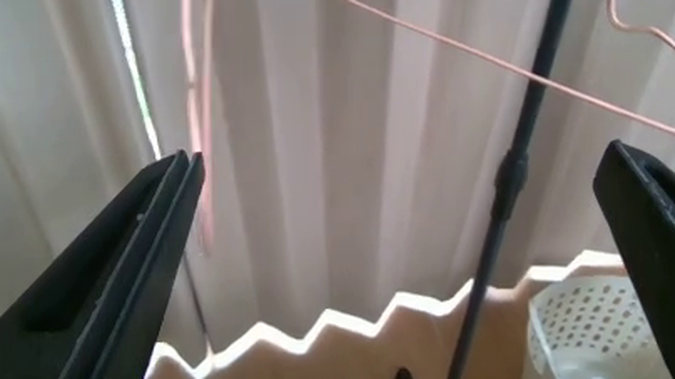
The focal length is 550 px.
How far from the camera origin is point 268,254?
47.41 inches

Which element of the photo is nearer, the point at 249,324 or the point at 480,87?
the point at 480,87

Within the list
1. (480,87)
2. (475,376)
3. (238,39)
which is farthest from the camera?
(475,376)

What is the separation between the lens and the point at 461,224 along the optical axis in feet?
4.216

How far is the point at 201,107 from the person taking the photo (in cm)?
93.3

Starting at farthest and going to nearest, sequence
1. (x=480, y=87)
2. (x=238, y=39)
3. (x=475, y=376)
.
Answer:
(x=475, y=376), (x=480, y=87), (x=238, y=39)

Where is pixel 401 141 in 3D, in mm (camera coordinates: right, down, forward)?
(132, -98, 1101)

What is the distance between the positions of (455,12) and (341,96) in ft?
0.809

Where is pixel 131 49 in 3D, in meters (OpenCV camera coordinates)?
(-0.302, -0.207, 0.818)

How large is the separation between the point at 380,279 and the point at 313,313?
0.195 meters

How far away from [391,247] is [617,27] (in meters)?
0.668

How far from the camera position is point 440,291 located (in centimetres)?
145.2

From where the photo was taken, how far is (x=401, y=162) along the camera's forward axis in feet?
3.745

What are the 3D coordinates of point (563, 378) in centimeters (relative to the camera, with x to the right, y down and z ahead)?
(55.4, 46.1, 131.1)

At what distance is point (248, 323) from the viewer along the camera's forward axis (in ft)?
4.469

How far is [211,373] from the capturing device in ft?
4.430

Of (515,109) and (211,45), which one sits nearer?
(211,45)

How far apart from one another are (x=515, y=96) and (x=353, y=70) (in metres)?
0.337

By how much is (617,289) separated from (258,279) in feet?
2.658

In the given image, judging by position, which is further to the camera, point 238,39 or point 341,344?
point 341,344

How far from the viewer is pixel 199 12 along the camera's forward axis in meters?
0.831

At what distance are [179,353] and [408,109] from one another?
0.770 metres

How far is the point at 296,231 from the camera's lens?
3.859 ft
